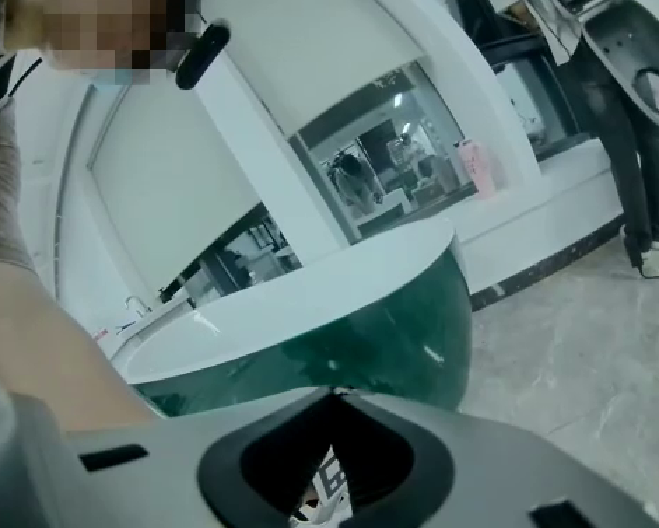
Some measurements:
From the camera's viewpoint, the closer of the spot at <469, 153> and the spot at <349, 171> is the spot at <469, 153>.
Looking at the spot at <245, 269> and the spot at <343, 341>, the one further back is the spot at <245, 269>.
The estimated depth of the spot at <234, 114> from the camera is 0.832 metres.
Measured from the camera, the spot at <251, 318> is 0.961 metres away.
Along the camera's viewing axis, the spot at <440, 286> is 0.344 metres out.
Measured point to point, the spot at <469, 153> and the spot at <343, 341> are 0.872 metres apart.
